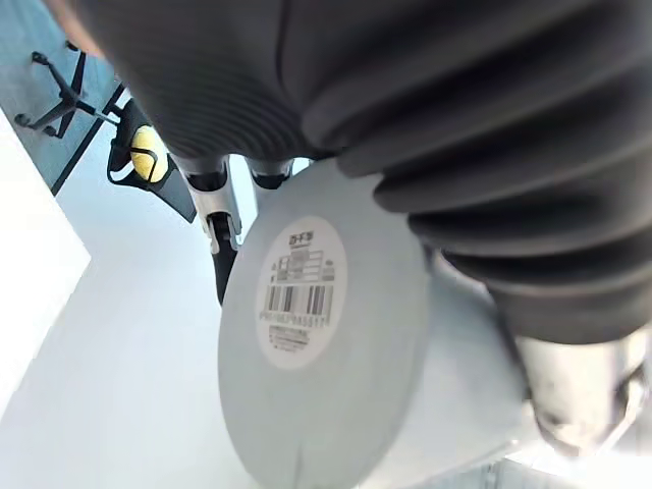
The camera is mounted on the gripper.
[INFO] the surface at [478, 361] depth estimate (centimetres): 6.9
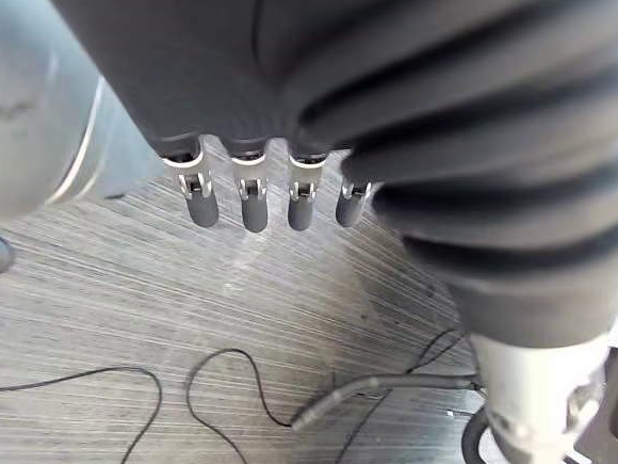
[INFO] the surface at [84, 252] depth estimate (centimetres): 62.6
